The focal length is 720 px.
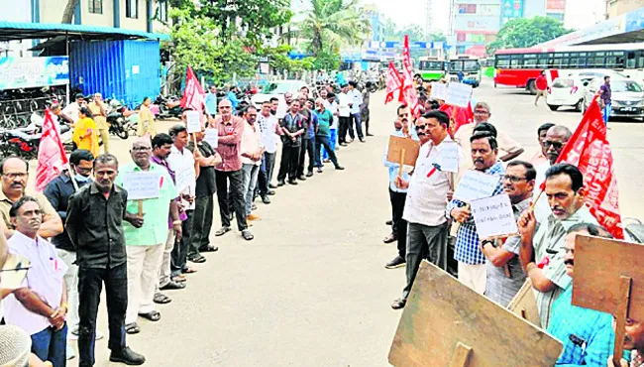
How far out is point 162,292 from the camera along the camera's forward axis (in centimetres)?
734

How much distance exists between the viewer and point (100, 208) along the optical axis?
5.11m

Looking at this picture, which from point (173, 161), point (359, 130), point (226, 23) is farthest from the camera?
point (226, 23)

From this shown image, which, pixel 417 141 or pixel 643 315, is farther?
pixel 417 141

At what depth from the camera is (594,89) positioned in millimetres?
26516

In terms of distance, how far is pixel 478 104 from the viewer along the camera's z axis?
888cm

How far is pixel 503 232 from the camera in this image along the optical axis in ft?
14.9

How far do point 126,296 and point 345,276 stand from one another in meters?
3.17

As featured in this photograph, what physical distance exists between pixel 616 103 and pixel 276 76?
20.6 m

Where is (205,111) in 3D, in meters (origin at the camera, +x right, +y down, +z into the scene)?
(-1.79, -1.10, 11.01)

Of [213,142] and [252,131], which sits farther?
[252,131]

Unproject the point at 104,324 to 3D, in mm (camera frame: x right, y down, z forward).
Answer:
(-1953, 1268, 6426)

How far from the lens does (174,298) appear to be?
23.6ft

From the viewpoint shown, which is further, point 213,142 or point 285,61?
point 285,61

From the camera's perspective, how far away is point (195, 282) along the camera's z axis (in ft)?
25.4

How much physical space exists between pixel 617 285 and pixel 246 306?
4540 millimetres

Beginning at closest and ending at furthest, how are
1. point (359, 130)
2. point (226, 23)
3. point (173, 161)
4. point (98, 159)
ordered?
point (98, 159), point (173, 161), point (359, 130), point (226, 23)

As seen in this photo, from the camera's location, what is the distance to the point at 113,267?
5.20m

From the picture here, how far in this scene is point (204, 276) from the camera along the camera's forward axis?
7957 mm

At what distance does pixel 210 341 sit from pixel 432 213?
2226mm

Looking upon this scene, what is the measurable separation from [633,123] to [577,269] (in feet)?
82.6

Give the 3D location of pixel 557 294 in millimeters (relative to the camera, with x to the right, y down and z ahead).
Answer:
(1218, 572, 3705)

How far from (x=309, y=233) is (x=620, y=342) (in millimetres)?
7225
